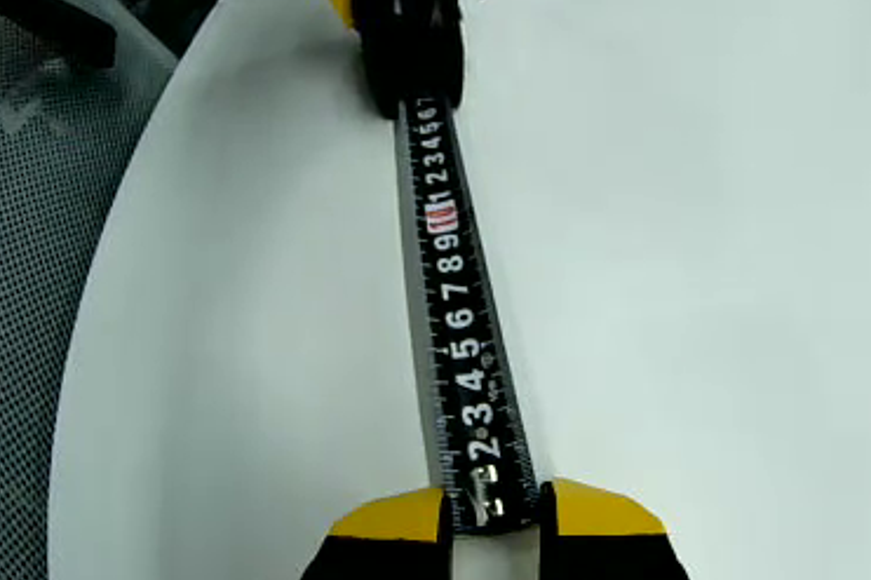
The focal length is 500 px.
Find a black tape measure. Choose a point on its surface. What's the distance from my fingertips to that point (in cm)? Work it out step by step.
Where the fingertips would meet: at (514, 467), depth ≈ 12.5 cm
Black tape measure: at (489, 482), depth ≈ 11.2 cm
Forward = object depth − fingertip depth = 11.2 − 12.5 = -1.3 cm
Right of the fingertips ≈ -0.6 cm
Down from the fingertips ≈ -0.2 cm
Total distance = √(forward² + right² + down²) = √((-1.3)² + (-0.6)² + (-0.2)²) = 1.4 cm
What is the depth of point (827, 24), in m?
0.287
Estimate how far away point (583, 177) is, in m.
0.190
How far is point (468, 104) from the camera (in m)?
0.217
